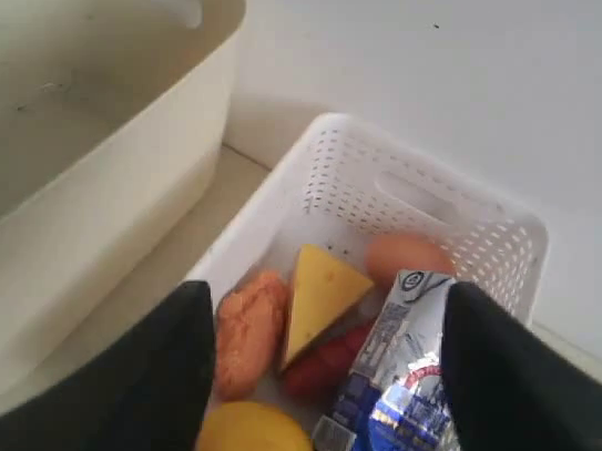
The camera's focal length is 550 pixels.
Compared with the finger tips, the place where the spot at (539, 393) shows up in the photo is lower.
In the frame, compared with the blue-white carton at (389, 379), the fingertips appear higher.
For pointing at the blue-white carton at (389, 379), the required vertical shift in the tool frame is down.
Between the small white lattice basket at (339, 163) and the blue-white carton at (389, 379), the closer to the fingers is the blue-white carton.
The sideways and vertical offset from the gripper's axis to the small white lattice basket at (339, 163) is 0.4 inches to the right and 1.7 inches down.
